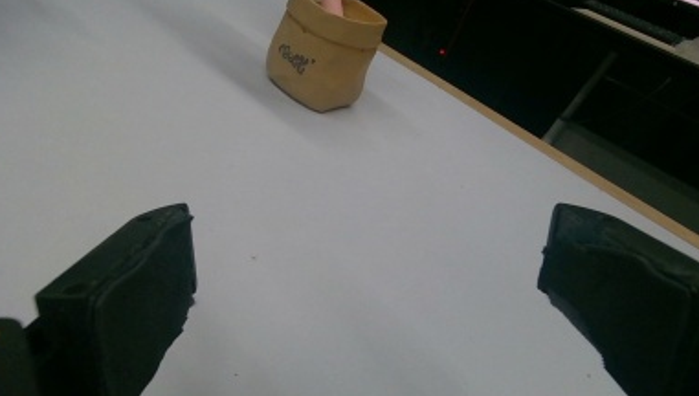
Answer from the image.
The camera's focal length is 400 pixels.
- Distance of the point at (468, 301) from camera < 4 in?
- No.
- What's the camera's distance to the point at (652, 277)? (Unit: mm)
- 66 mm.
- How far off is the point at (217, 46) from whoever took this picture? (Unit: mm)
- 358 mm.
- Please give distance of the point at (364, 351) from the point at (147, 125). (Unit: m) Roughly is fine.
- 0.18 m.
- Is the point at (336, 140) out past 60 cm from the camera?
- No.
